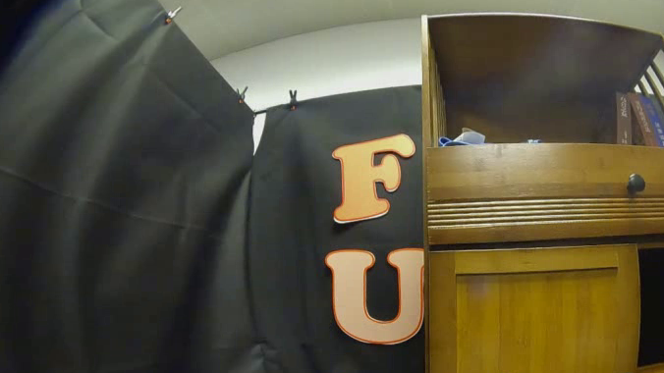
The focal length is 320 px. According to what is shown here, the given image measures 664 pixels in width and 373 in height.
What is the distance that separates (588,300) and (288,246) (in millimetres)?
871

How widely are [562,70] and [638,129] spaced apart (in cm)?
28.8

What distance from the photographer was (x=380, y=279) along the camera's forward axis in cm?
79.3

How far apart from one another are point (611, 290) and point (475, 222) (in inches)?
7.67

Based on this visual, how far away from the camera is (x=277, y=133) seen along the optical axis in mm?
1248

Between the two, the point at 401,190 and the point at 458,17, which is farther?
the point at 401,190

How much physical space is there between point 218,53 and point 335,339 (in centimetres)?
277.4

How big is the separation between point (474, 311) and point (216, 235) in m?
0.821

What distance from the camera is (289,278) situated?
3.113 feet

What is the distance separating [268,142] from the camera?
1.236 meters

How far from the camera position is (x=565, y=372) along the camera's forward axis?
0.219m

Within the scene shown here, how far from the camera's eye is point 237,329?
82.1cm

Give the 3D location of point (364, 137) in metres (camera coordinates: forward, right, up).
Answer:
(1.056, 0.105, 0.188)

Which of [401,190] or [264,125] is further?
[264,125]

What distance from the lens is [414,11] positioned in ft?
6.085

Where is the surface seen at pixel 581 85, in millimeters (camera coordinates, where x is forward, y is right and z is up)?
(633, 647, 366)

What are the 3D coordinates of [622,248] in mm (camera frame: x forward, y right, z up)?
(241, 331, -69)

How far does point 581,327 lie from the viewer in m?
0.233

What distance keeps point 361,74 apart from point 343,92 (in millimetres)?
506

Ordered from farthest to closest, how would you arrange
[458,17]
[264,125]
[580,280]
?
[264,125] > [458,17] > [580,280]

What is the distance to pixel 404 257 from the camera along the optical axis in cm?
78.2

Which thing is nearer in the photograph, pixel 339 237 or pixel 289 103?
pixel 339 237

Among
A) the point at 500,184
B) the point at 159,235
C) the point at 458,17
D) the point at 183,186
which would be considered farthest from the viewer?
the point at 183,186
